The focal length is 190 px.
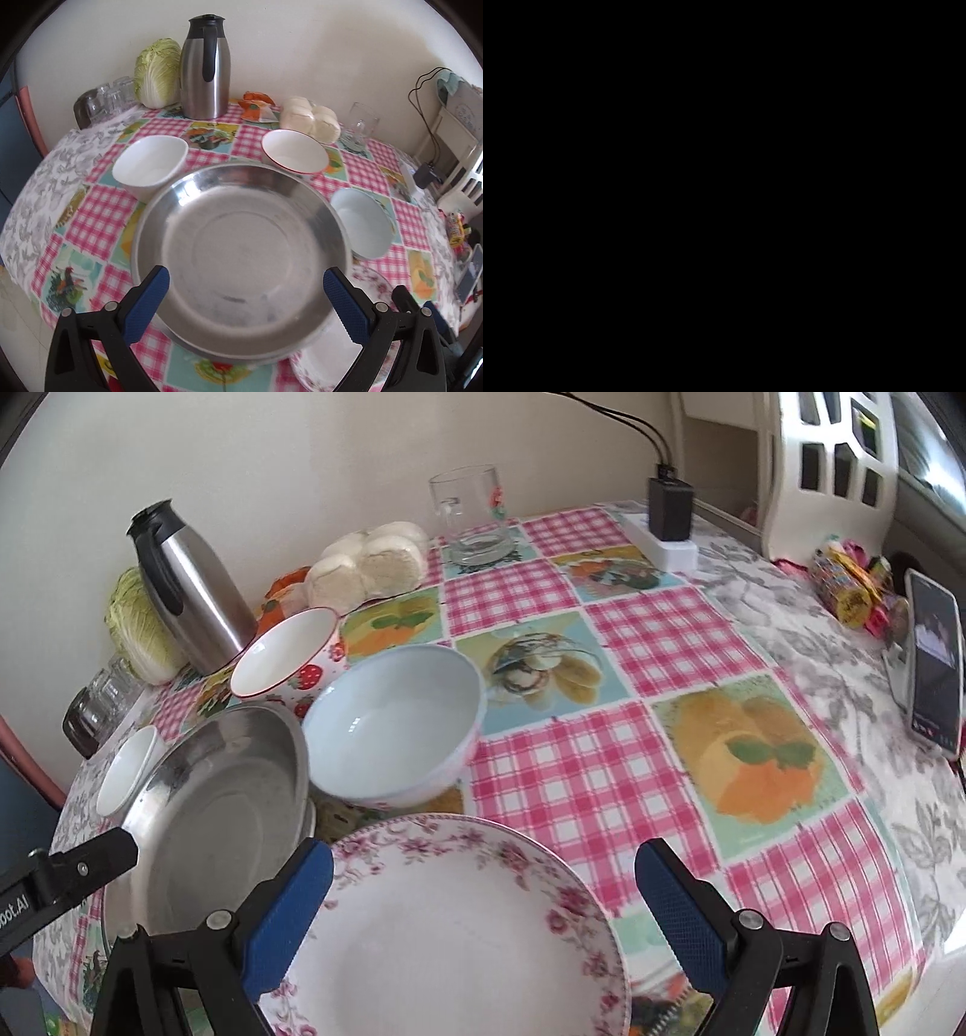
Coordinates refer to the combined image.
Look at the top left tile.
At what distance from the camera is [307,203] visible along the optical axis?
226mm

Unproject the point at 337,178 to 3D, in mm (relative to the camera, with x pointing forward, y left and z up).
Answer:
(335, -184, 70)

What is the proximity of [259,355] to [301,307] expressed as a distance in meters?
0.07

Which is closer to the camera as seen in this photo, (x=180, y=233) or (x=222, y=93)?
(x=180, y=233)

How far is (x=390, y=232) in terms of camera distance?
0.21 metres

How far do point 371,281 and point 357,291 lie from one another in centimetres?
18.5

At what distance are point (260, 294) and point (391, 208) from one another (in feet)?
1.13

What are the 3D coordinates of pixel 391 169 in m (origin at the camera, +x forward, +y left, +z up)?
(0.397, -0.424, 0.123)

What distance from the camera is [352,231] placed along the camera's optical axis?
23.9 centimetres

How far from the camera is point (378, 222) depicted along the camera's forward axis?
9.08 inches

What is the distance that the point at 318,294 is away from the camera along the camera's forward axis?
6.86 inches

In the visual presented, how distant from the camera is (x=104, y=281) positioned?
18.4 centimetres

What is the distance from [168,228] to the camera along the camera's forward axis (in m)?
0.21

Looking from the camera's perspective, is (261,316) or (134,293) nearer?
(134,293)

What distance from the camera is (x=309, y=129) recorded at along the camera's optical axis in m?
0.37

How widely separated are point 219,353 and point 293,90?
2.118 feet

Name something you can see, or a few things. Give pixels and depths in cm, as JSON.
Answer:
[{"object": "thermos", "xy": [207, 66], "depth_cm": 26.9}, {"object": "white bowl", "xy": [150, 164], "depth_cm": 28.7}, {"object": "steel plate", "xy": [239, 253], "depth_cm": 20.5}]

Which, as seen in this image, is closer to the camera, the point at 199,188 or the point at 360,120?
the point at 199,188
